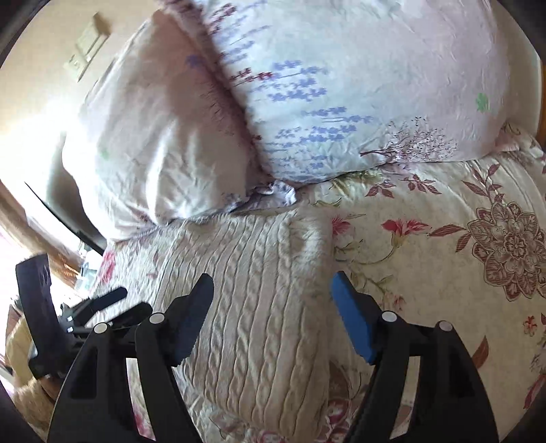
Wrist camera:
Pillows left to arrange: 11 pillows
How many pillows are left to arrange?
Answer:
11 pillows
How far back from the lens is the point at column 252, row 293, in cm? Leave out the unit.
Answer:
16.9
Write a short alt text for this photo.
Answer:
A soft grey fabric item on a floral bedspread in front of two pillows, with black gripper fingers in the foreground.
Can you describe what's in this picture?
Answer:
Black gripper fingers reach toward a mottled grey fabric item on a bed with a floral bedspread, with two patterned pillows behind it.
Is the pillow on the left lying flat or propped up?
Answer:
It is propped up at an angle.
